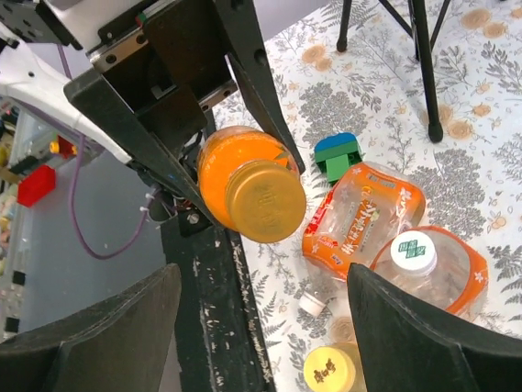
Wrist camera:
### To get the orange bottle at x=251, y=190 sliding away from the white cap at x=412, y=252, which side of it do I hit, right or left, camera view?
right

### Splitting the picture with one vertical line so the orange bottle at x=251, y=190 and the yellow bottle at x=333, y=367 land on different sides, which side gets the orange bottle at x=251, y=190: left or right?
left

### If the gripper moved right, as seen from its wrist camera, would that carry it toward the white cap at x=412, y=252?
yes

